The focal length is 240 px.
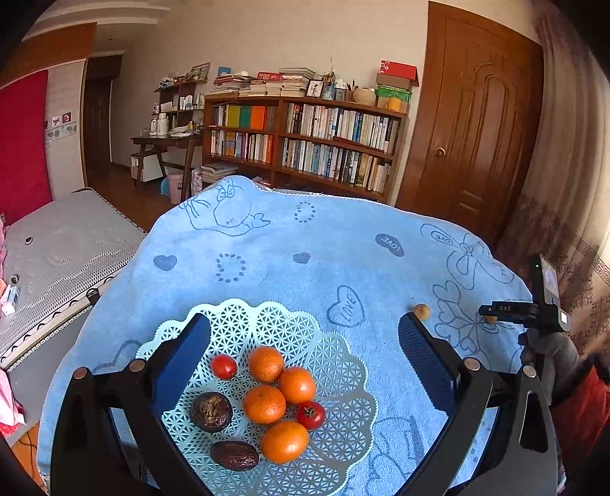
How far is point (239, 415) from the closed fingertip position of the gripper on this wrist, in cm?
14.9

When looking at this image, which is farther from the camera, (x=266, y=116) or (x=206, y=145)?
(x=206, y=145)

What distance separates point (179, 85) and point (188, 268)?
2.57 m

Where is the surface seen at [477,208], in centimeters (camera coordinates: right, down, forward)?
(117.7, -28.2, 123.7)

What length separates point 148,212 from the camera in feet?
6.76

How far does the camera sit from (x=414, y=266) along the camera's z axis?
1.434ft

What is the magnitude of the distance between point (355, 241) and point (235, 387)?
367mm

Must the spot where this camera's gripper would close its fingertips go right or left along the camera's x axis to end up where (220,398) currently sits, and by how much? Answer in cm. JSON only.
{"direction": "left", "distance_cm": 7.5}

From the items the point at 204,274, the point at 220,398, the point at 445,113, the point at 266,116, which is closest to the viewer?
the point at 220,398

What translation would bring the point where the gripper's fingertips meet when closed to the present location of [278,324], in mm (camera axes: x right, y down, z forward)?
(-26, 49, 123)

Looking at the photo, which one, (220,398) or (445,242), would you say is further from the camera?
(445,242)

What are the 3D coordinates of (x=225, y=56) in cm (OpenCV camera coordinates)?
(-73.4, -185.1, 158.7)

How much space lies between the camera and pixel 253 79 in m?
1.39

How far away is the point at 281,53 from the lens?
4.445 feet

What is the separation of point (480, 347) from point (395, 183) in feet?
4.60

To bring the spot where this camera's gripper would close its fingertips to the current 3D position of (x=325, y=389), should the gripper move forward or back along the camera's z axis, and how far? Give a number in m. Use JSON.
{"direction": "forward", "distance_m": 0.077}

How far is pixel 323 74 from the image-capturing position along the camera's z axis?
1.28 m

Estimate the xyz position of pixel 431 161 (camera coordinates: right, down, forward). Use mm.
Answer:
(847, -584, 1298)

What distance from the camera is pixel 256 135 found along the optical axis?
1.66 metres

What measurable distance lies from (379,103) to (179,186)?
6.833 ft

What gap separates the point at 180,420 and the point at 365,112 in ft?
5.06

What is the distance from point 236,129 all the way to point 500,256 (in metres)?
2.12

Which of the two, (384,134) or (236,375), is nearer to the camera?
(236,375)

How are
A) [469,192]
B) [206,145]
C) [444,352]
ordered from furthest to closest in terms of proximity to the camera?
[206,145], [469,192], [444,352]

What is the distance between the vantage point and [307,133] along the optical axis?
146.3 centimetres

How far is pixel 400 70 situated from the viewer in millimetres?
996

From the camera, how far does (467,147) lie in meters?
1.13
